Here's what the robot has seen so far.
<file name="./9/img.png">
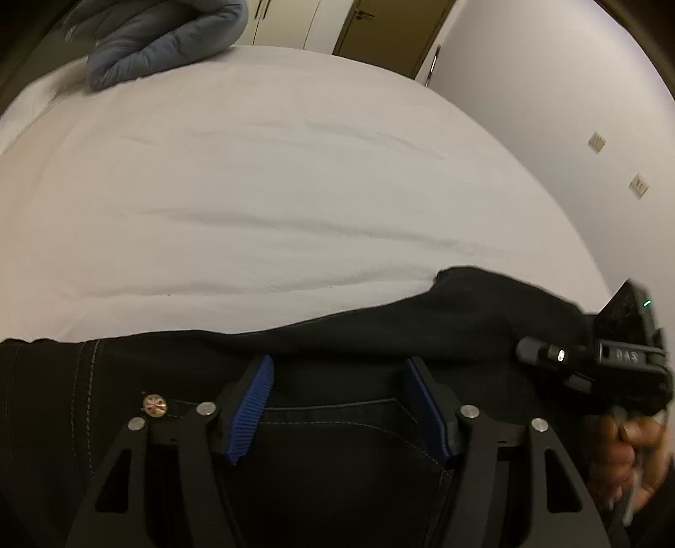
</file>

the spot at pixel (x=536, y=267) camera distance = 9.8 in
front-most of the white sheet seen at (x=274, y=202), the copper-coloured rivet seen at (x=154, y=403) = the copper-coloured rivet
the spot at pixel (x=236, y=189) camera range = 7.1 in
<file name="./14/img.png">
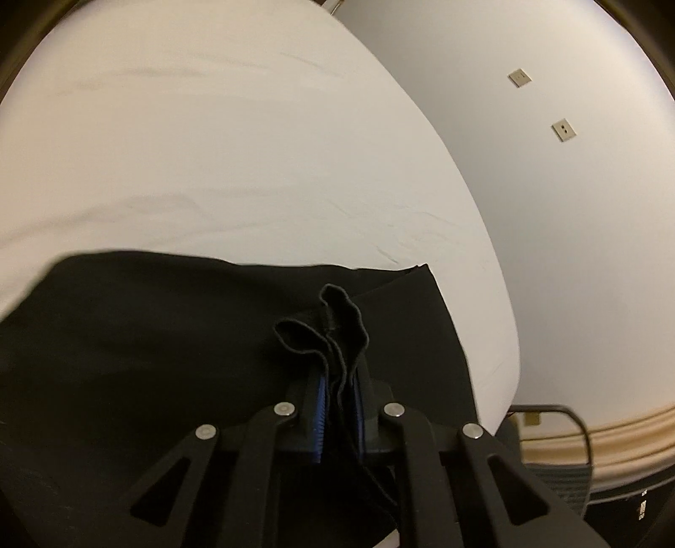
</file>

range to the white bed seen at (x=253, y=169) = 7.5 in
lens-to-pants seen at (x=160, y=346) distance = 4.5 in
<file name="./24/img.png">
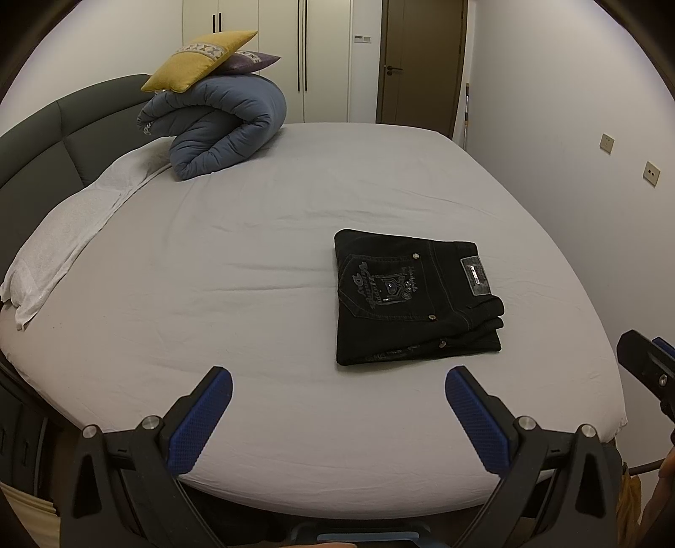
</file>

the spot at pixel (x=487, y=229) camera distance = 19.8 in
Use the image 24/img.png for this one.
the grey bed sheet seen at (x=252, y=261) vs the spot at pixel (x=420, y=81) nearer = the grey bed sheet seen at (x=252, y=261)
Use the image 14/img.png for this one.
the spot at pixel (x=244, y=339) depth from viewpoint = 5.5 in
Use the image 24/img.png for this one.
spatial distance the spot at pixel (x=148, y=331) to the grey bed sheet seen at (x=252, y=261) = 8.8 in
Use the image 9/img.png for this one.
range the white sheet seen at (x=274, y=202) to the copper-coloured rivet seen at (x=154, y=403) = 6.1 in
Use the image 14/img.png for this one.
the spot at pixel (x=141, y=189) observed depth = 5.4 in
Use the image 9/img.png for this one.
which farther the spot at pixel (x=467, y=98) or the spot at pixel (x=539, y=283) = the spot at pixel (x=467, y=98)
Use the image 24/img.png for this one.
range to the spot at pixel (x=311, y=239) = 18.9 in
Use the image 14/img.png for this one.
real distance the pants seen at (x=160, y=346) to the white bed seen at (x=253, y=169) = 6.0 in
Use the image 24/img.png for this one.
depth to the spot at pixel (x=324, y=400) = 11.0 in
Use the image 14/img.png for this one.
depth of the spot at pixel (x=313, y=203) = 8.5 in
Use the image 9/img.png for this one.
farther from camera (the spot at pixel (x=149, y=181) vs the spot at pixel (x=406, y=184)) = the spot at pixel (x=406, y=184)
